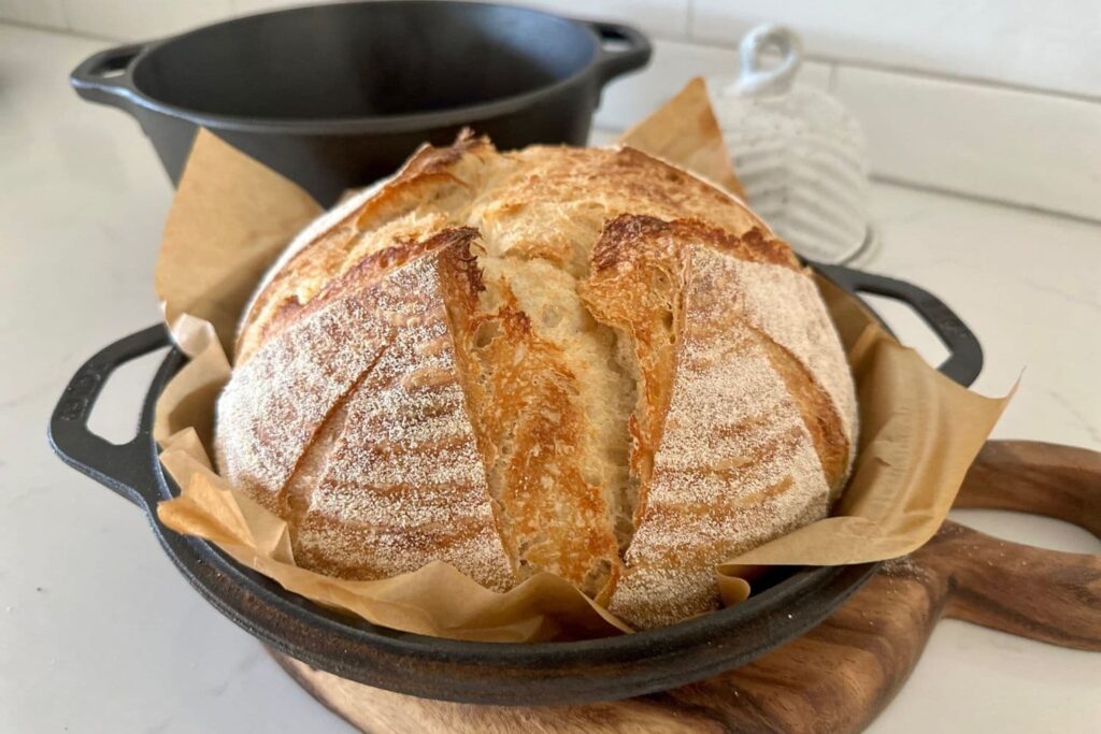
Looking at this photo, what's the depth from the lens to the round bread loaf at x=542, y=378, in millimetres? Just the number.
452
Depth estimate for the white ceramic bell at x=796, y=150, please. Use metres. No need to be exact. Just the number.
0.67
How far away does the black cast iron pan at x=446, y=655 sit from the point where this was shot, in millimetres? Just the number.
400
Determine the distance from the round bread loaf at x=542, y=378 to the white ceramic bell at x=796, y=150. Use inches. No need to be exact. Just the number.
11
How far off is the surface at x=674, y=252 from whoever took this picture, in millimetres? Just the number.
464
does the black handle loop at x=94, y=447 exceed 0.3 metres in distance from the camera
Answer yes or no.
Yes.
